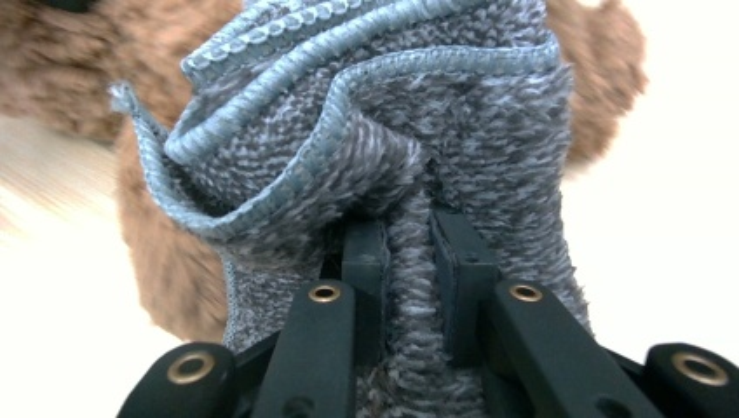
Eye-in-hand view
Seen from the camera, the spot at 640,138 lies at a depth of 21.4 centimeters.
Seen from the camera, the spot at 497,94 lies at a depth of 8.6 centimeters.
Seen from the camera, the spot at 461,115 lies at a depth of 8.9 centimeters.
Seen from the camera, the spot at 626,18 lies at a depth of 16.8 centimeters.
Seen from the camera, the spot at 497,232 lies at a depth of 9.5 centimeters.
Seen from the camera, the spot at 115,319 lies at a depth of 17.1 centimeters.
